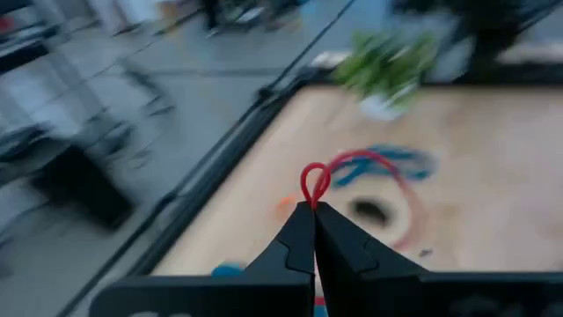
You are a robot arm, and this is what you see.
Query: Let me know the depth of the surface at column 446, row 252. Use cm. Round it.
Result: 31 cm.
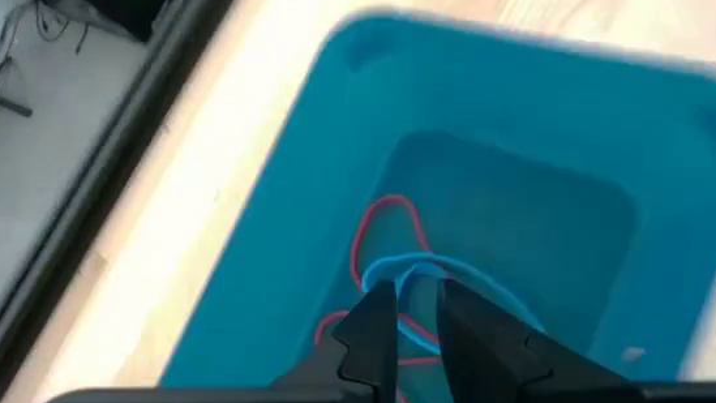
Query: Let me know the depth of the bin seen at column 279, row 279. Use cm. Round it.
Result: 16 cm.
